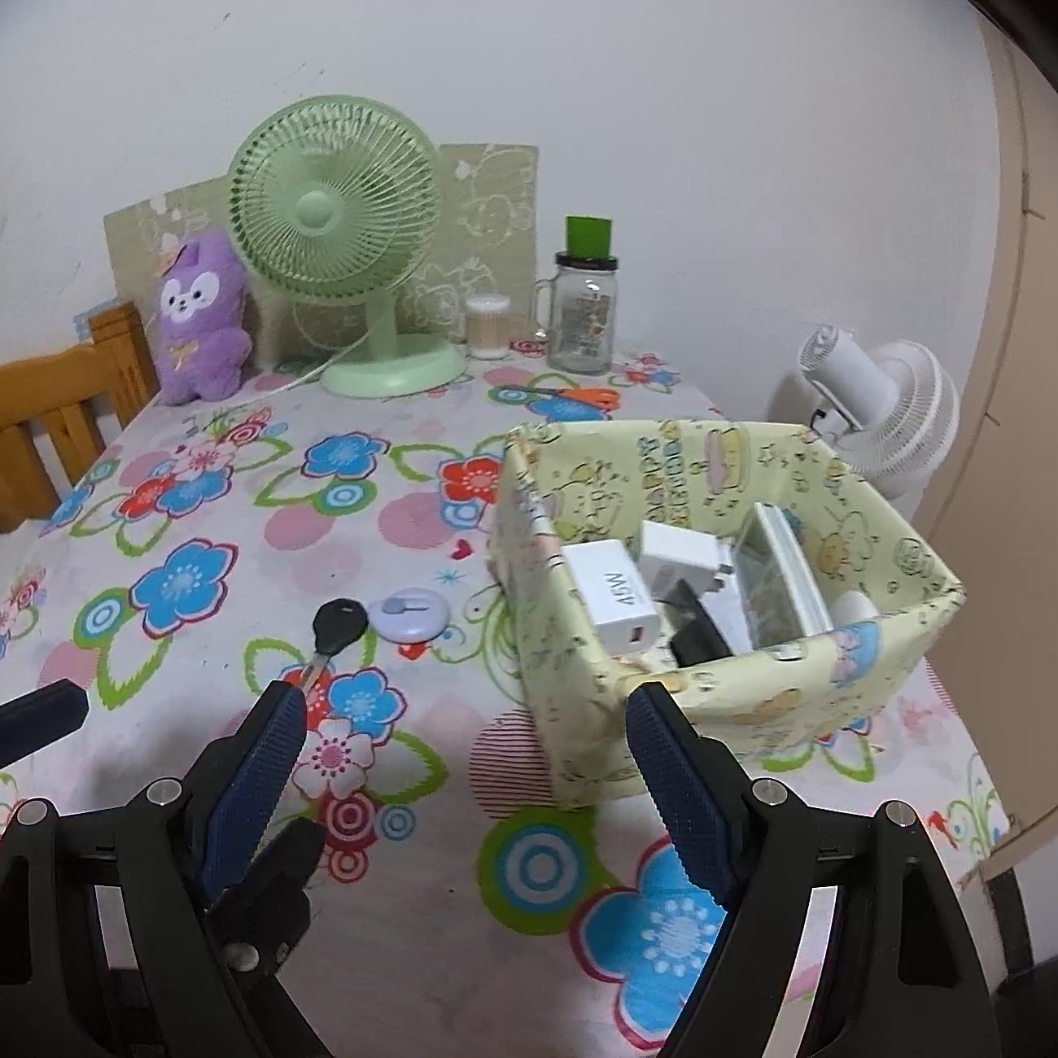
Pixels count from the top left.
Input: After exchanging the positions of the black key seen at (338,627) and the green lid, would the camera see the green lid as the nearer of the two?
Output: Yes.
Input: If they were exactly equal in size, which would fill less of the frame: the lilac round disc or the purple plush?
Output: The purple plush.
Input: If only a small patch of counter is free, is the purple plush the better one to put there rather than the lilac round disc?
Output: No.
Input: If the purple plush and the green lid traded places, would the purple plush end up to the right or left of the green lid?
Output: Right.
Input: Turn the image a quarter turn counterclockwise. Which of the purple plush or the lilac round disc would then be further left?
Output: The purple plush.
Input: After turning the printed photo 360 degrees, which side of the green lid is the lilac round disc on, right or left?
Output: Left.
